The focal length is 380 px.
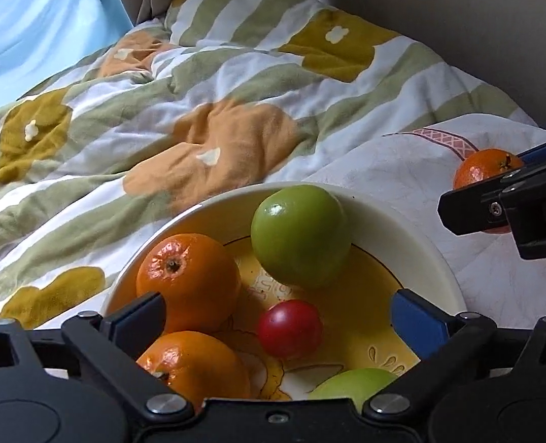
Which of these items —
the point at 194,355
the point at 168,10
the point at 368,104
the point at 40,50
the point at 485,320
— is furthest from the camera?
the point at 40,50

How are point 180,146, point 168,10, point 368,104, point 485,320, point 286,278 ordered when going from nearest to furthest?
point 485,320 → point 286,278 → point 368,104 → point 180,146 → point 168,10

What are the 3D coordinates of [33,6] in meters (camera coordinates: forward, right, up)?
(0.933, -0.816, 0.718)

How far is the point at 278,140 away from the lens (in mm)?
567

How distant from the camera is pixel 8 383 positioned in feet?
0.190

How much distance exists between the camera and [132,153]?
623mm

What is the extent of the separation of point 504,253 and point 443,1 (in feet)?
2.544

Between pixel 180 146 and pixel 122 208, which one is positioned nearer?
pixel 122 208

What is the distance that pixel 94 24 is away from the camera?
1.089 m

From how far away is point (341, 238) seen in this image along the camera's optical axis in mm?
198

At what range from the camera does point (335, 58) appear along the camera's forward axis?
671mm

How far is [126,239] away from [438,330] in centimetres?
48.8

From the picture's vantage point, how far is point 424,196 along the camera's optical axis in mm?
246

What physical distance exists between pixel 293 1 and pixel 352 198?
2.505ft

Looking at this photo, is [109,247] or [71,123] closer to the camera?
[109,247]

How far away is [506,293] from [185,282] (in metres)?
0.184

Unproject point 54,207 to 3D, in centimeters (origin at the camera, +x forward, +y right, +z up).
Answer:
(59.6, -39.1, 2.3)

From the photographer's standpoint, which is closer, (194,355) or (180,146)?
(194,355)

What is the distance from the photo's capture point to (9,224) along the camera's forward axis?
0.588m

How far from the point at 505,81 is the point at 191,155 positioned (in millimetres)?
691

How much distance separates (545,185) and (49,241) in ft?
2.072

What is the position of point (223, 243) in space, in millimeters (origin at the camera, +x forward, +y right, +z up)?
(240, -31, -14)

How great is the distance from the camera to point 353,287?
21.1 centimetres
